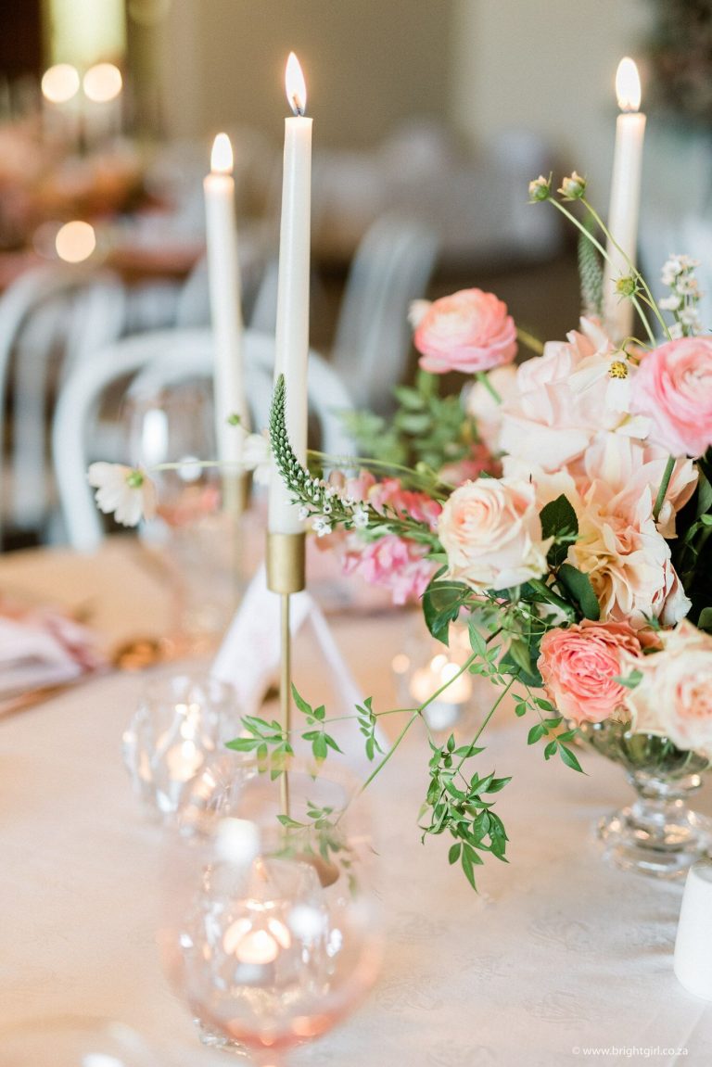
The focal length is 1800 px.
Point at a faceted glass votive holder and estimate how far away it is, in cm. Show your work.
Pixel: (176, 736)
Endpoints: (142, 801), (209, 676)
Apparent span = √((209 − 142)² + (801 − 676)²) = 142 px
Actual span ≈ 8.9 cm
Distance = focal length × actual span ÷ apparent span = 1800 × 8.9 ÷ 142 = 112.8 cm
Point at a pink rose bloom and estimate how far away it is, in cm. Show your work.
Pixel: (566, 401)
Endpoints: (520, 458), (611, 345)
Apparent span = √((611 − 520)² + (458 − 345)²) = 145 px
Actual span ≈ 7.5 cm
Distance = focal length × actual span ÷ apparent span = 1800 × 7.5 ÷ 145 = 93.1 cm
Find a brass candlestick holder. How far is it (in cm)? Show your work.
Pixel: (286, 586)
Endpoints: (286, 535), (286, 814)
Apparent span = 814 − 535 = 279 px
Actual span ≈ 15.3 cm
Distance = focal length × actual span ÷ apparent span = 1800 × 15.3 ÷ 279 = 98.7 cm
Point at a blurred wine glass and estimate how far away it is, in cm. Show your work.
Pixel: (270, 908)
Endpoints: (270, 1064), (273, 769)
Apparent span = √((273 − 270)² + (1064 − 769)²) = 295 px
Actual span ≈ 14.0 cm
Distance = focal length × actual span ÷ apparent span = 1800 × 14.0 ÷ 295 = 85.4 cm
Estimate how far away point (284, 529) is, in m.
0.980
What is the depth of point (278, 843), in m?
0.855
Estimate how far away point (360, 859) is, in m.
0.867
